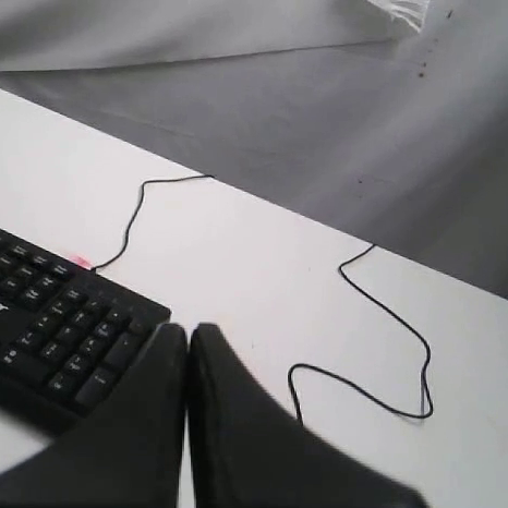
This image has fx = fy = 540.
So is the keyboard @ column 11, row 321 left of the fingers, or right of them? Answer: Measured against the claw, the keyboard @ column 11, row 321 lies left.
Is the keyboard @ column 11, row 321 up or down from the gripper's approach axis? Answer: For pointing at the keyboard @ column 11, row 321, the required vertical shift in the gripper frame is down.
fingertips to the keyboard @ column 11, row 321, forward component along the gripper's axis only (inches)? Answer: The fingertips would draw even with the keyboard @ column 11, row 321 after a forward move of 9 inches.
